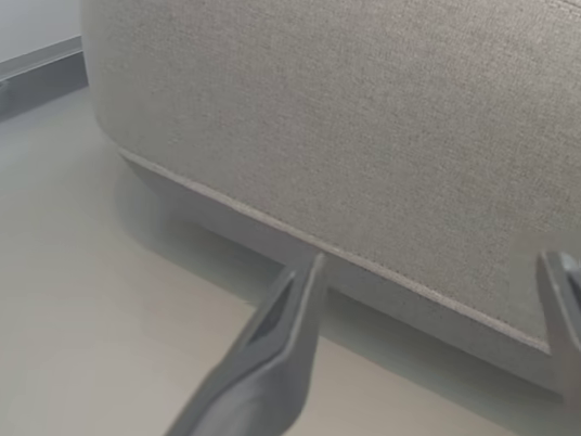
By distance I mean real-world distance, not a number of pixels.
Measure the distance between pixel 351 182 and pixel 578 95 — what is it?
0.153m

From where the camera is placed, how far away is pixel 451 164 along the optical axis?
296 mm

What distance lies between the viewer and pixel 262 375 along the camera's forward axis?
0.078 metres

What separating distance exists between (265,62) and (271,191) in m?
0.095

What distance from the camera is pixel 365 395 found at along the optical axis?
434mm

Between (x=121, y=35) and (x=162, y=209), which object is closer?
(x=121, y=35)

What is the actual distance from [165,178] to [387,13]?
9.60 inches

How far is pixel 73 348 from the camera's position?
46.9 cm

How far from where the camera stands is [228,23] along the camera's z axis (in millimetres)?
341

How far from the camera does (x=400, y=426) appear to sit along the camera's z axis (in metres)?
0.413

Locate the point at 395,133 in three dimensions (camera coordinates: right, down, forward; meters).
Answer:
(0.060, -0.049, 0.308)

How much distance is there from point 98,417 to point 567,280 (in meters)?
0.409

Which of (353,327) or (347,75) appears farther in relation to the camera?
(353,327)

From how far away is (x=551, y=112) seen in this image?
9.88 inches

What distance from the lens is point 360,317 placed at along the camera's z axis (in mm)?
488

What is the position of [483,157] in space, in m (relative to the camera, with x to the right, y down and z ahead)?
(0.106, -0.033, 0.283)
